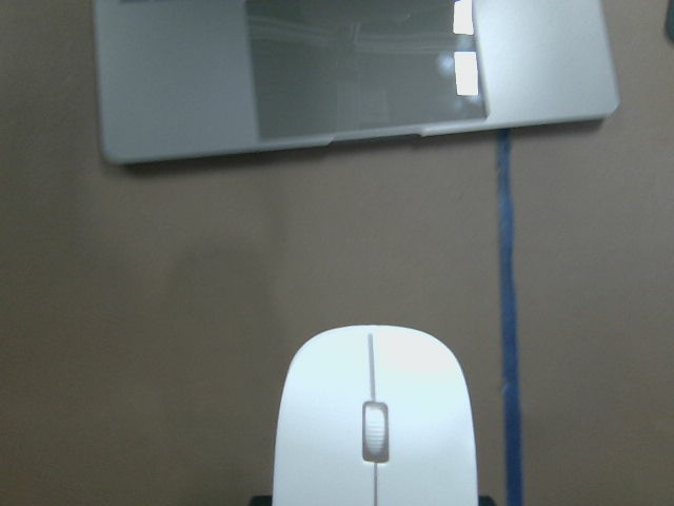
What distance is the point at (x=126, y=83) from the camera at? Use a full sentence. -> The point at (x=126, y=83) lies at roughly 276 mm from the camera.
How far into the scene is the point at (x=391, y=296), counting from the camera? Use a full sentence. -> The estimated depth of the point at (x=391, y=296) from the camera is 279 mm.
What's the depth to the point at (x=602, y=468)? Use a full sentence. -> Judging by eye, the point at (x=602, y=468) is 279 mm from the camera.
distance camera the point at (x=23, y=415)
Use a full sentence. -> The point at (x=23, y=415) lies at roughly 255 mm from the camera.
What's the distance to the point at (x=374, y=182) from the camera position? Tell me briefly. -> The scene depth at the point at (x=374, y=182) is 285 mm.
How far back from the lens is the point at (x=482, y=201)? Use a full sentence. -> From the lens, the point at (x=482, y=201) is about 289 mm away.
